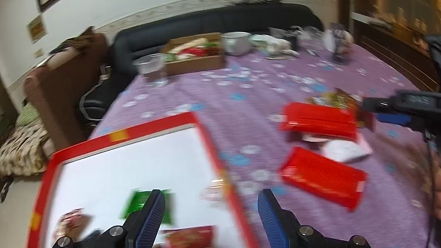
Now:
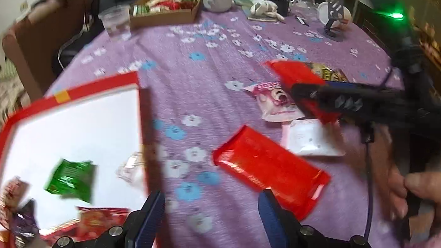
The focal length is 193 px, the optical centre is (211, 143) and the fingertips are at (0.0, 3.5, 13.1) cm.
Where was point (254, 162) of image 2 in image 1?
[311, 173]
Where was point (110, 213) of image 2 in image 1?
[197, 231]
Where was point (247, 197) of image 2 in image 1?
[310, 200]
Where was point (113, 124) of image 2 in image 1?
[180, 157]
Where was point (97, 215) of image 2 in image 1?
[184, 235]
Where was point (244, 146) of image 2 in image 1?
[300, 162]
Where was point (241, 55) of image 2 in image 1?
[274, 92]
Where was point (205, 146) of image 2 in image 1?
[267, 168]
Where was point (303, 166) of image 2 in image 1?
[347, 170]
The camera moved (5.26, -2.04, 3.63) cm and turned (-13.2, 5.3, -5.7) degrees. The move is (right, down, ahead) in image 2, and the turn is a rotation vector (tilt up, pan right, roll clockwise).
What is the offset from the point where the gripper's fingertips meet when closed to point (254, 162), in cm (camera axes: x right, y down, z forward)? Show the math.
Match in image 1: (311, 173)
Lens distortion: too large to triangulate
Depth by eye ≈ 16.9 cm
Right of the camera ≈ 3.9 cm
Down from the camera ≈ 1.8 cm
Offset = (right, down, depth) - fingertips = (3.9, 1.8, 16.9) - (0.0, 3.5, 13.1) = (3.9, -1.7, 3.8) cm
Between the fingers? no
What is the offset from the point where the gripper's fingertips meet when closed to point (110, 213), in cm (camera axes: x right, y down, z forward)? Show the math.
Match in image 1: (197, 231)
Lens distortion: too large to triangulate
Depth by eye ≈ 14.1 cm
Right of the camera ≈ -8.6 cm
Down from the camera ≈ 6.0 cm
Offset = (right, down, depth) - fingertips = (-8.6, 6.0, 14.1) - (0.0, 3.5, 13.1) = (-8.6, 2.5, 1.0) cm
Between the fingers? no
